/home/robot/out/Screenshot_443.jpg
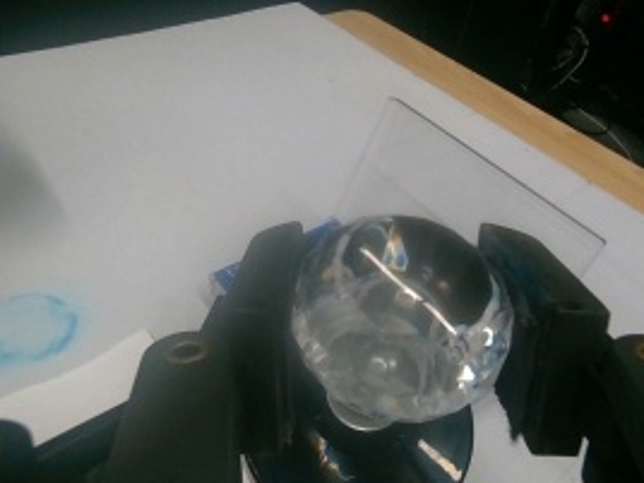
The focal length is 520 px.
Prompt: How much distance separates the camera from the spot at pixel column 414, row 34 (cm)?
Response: About 148.3 centimetres.

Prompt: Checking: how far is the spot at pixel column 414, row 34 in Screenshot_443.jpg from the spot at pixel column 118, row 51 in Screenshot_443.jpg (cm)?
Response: About 116.7 centimetres.

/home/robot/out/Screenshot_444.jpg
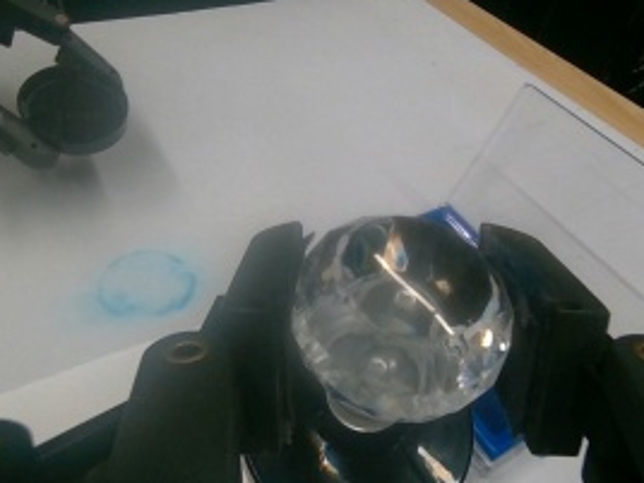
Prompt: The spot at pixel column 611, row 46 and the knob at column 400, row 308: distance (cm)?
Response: About 159.0 centimetres.

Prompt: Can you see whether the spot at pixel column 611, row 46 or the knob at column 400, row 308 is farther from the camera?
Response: The spot at pixel column 611, row 46.

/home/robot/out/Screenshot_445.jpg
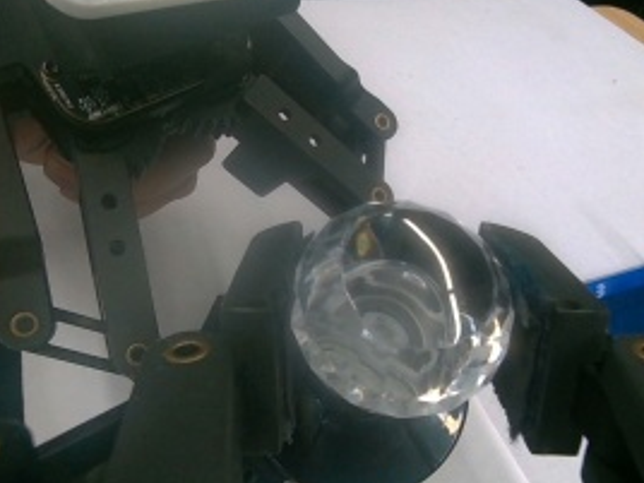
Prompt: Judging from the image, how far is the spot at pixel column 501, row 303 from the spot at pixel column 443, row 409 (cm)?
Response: About 2.0 centimetres.

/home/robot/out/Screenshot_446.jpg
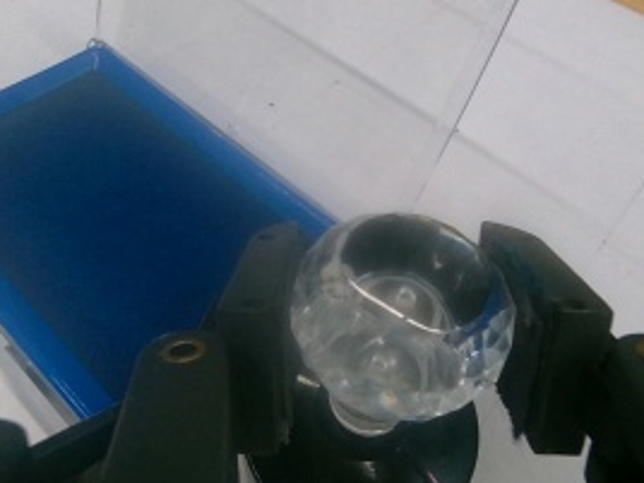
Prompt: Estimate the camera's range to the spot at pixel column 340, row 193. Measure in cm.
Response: About 18.3 centimetres.

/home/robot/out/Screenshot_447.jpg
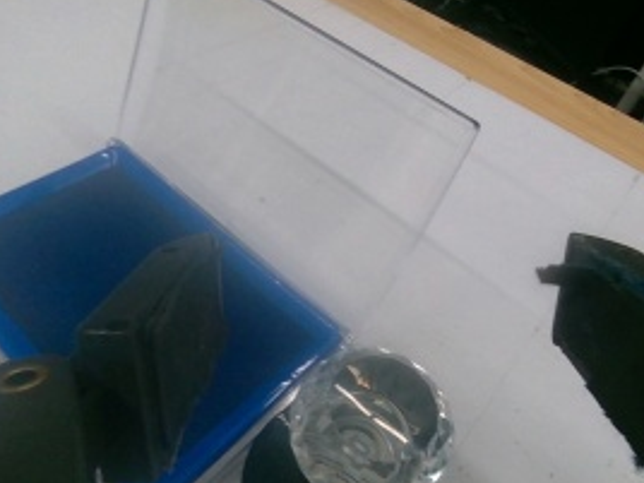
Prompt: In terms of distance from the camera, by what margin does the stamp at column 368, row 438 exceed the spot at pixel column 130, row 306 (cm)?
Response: About 3.0 centimetres.

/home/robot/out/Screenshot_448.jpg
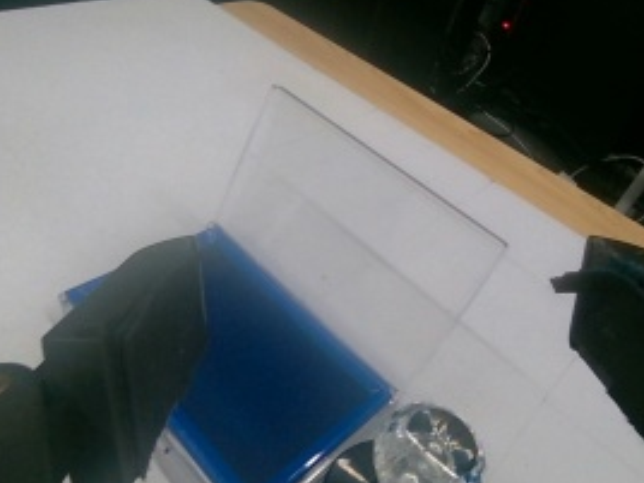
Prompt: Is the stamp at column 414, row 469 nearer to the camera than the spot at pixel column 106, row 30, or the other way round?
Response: The stamp at column 414, row 469.

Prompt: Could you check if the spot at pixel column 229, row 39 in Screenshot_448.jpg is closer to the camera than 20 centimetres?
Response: Nope.

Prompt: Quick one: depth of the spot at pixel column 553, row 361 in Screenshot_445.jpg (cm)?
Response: About 7.4 centimetres.

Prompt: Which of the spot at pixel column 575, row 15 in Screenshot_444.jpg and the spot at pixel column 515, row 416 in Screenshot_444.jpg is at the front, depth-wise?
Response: The spot at pixel column 515, row 416 in Screenshot_444.jpg.

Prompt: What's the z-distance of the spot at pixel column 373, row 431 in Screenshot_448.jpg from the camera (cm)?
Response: About 23.1 centimetres.

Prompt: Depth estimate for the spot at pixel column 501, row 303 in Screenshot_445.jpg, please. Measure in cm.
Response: About 8.3 centimetres.

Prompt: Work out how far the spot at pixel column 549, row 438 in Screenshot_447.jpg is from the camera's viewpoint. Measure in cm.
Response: About 18.2 centimetres.

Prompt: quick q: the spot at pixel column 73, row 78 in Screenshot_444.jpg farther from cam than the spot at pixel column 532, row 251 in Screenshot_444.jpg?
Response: Yep.

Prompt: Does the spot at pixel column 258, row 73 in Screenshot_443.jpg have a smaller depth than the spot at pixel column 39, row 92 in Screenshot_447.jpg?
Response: Nope.

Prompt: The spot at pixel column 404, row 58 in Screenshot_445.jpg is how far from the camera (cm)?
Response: About 38.2 centimetres.

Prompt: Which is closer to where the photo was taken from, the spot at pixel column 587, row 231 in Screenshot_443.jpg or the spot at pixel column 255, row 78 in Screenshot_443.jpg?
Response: The spot at pixel column 587, row 231 in Screenshot_443.jpg.

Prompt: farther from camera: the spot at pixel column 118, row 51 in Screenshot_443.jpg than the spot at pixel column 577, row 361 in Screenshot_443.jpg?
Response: Yep.

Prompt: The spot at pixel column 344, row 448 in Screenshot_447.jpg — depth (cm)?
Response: About 10.4 centimetres.

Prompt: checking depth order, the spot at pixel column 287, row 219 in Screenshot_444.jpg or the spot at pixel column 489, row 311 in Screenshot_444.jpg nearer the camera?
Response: The spot at pixel column 489, row 311 in Screenshot_444.jpg.

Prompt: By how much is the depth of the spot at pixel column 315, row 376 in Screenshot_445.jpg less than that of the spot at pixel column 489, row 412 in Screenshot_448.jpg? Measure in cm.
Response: 16.8 centimetres.

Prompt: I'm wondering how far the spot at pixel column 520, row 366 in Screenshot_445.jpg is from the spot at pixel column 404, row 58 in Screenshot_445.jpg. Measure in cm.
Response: About 33.9 centimetres.

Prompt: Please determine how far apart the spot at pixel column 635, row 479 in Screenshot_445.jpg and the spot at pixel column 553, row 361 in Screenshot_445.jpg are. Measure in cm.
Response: About 1.8 centimetres.

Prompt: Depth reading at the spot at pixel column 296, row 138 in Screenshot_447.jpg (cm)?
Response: About 19.1 centimetres.

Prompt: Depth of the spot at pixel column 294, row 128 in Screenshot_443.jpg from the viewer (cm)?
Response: About 42.5 centimetres.

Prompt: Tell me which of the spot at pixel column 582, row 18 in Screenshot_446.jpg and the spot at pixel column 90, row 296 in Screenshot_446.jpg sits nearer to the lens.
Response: The spot at pixel column 90, row 296 in Screenshot_446.jpg.

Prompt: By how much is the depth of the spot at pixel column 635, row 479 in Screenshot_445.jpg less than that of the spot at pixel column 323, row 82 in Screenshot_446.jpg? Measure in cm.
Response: 15.7 centimetres.

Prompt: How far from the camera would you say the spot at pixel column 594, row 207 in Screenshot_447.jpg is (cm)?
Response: About 27.3 centimetres.

